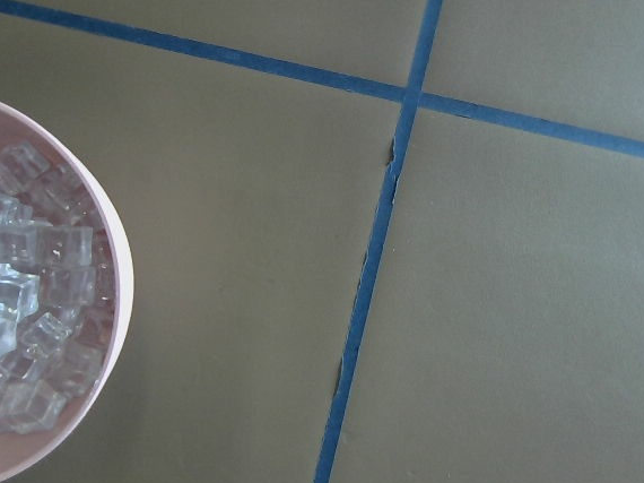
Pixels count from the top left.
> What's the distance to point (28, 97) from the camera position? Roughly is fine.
14 in
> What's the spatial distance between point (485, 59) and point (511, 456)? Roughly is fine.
10 in
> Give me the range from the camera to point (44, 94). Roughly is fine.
14 in
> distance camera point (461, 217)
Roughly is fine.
14 in
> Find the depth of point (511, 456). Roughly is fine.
14 in
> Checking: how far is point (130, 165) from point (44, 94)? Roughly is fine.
3 in
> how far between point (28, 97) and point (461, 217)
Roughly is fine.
12 in
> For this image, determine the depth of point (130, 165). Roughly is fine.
14 in
